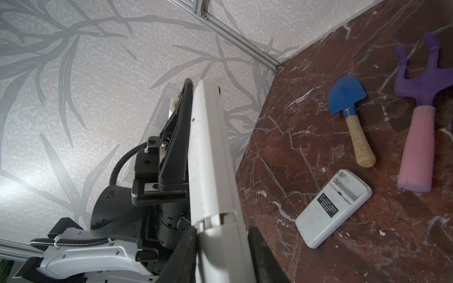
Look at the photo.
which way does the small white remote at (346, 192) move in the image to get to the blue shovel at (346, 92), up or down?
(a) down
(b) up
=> (b) up
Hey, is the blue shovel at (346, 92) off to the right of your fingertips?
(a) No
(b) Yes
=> (b) Yes
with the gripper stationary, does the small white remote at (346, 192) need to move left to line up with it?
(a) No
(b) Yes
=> (b) Yes
